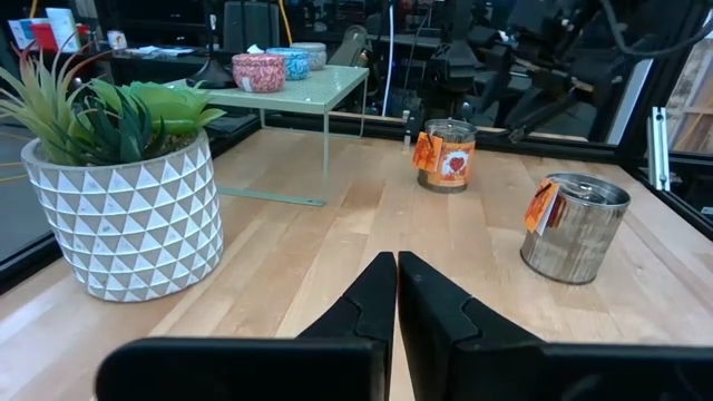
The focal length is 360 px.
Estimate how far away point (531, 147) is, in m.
0.687
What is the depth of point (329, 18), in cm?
317.2
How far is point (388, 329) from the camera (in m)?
0.062
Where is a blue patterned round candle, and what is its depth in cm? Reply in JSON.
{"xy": [295, 55], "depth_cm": 51.1}
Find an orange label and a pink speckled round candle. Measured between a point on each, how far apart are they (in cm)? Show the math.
Orange label: pixel (538, 212), depth ≈ 35.3 cm
Pink speckled round candle: pixel (259, 68), depth ≈ 41.5 cm
Gap in the image plane ≈ 33.5 cm
Depth gap = 41.5 - 35.3 = 6.2 cm
Distance = sqrt(gap in the image plane^2 + depth gap^2) = sqrt(33.5^2 + 6.2^2) = 34.1 cm
